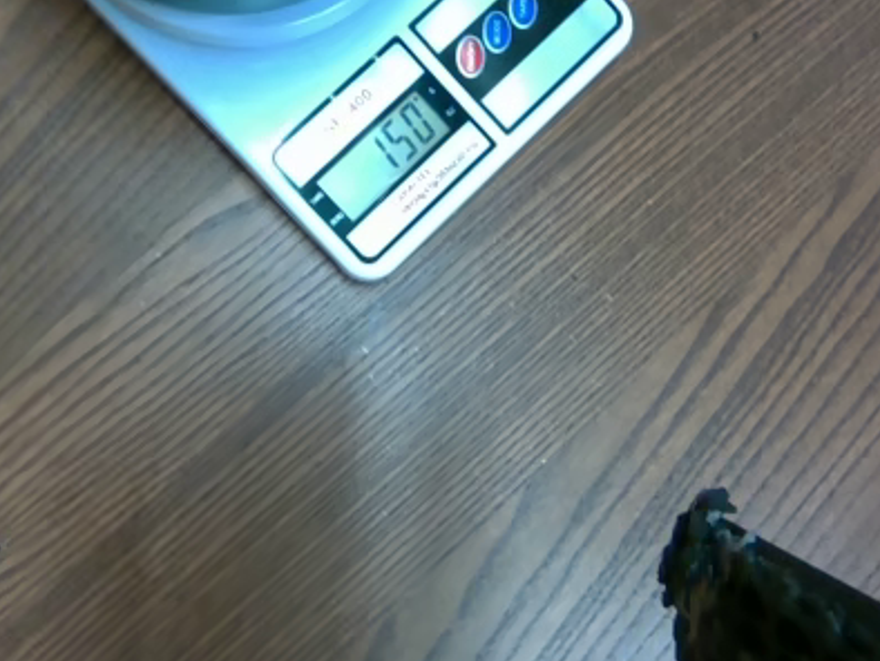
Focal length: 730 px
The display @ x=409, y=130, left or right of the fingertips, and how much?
2.5 centimeters right, approximately.
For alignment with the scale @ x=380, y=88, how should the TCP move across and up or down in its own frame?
Go 1.4 centimeters right and 2.1 centimeters up.
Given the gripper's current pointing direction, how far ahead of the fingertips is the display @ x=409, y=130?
19.8 centimeters from the fingertips.
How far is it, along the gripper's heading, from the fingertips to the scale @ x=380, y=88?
20.3 centimeters along the approach axis.
